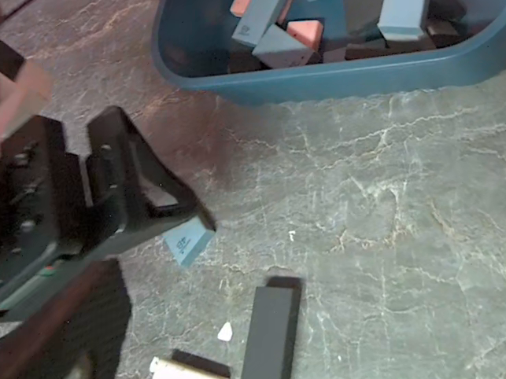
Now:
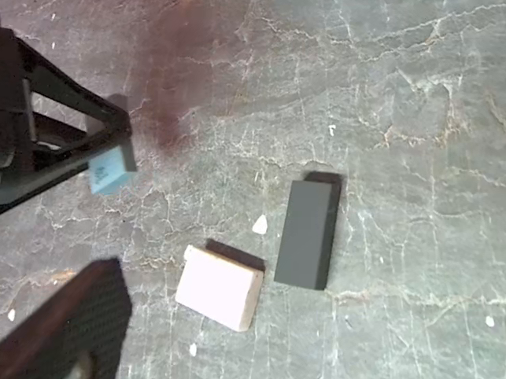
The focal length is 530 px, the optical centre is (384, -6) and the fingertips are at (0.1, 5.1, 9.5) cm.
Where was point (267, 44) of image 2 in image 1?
[230, 154]
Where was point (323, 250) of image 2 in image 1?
[286, 353]
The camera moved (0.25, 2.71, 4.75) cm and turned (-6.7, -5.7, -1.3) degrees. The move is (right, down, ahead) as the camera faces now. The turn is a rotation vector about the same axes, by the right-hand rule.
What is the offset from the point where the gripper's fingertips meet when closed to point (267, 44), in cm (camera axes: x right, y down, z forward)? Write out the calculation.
Match in image 1: (230, 154)
Lens distortion: small, but non-square pixels can throw off triangulation
Estimated depth ≈ 32.9 cm
Right of the camera ≈ -7.2 cm
Down from the camera ≈ 2.9 cm
From the fingertips = (right, down, depth) - fingertips = (-7.2, 2.9, 32.9) - (0.1, 5.1, 9.5) = (-7.3, -2.2, 23.4) cm
If I closed now, would that point be between the fingertips? no
